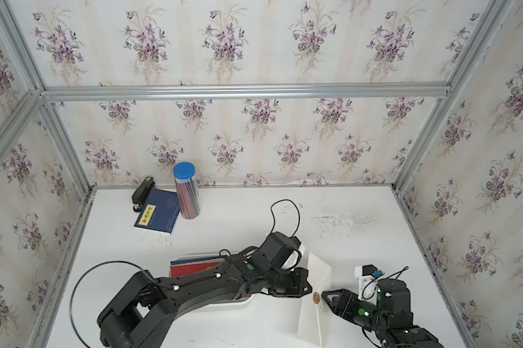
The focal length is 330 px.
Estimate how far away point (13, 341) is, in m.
0.872
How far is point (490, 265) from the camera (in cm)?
86.7
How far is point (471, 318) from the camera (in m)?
0.929
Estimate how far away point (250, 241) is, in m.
0.633
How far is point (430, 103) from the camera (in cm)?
102.1
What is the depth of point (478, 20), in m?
0.845
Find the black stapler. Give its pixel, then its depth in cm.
(140, 194), 114.6 cm
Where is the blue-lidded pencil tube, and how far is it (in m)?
(185, 174), 0.997 m
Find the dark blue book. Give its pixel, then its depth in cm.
(161, 208), 115.4 cm
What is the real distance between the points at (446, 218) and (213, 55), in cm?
86.5
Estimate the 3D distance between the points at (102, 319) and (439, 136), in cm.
111.0
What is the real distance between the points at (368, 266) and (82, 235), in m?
0.896
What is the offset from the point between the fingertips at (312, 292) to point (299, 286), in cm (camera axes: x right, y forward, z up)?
-5.1, -9.1, 3.4
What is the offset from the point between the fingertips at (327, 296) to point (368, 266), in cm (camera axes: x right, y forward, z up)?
8.1, -6.9, 9.1
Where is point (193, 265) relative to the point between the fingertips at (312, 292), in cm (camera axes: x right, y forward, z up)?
-31.1, 10.0, 5.3
